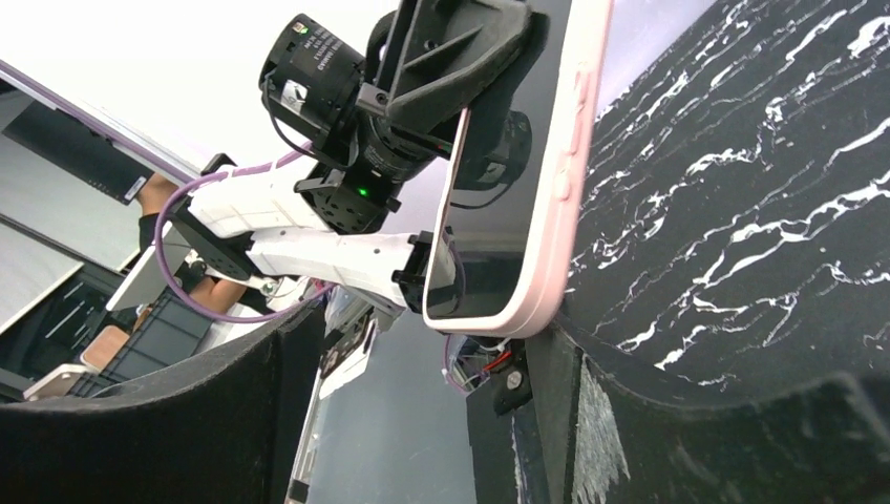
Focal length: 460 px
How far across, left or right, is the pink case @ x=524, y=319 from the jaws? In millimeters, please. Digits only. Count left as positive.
-26
